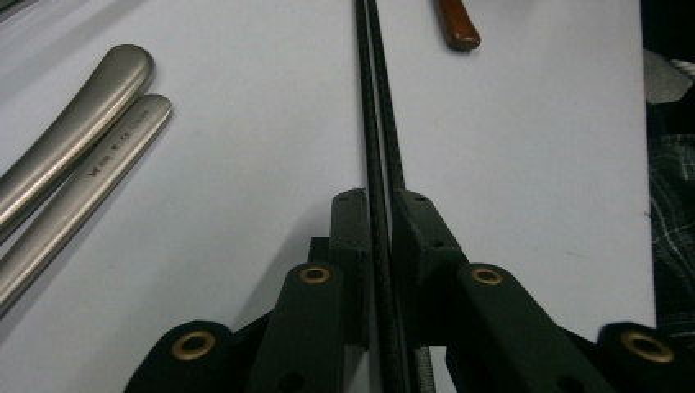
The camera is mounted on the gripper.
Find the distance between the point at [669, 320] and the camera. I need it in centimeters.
19.5 cm
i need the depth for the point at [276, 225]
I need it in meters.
0.115 m
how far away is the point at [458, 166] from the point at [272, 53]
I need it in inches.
3.6 in
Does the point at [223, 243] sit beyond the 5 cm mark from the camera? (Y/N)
Y
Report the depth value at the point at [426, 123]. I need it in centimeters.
14.7 cm
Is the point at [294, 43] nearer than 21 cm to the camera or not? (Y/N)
Y
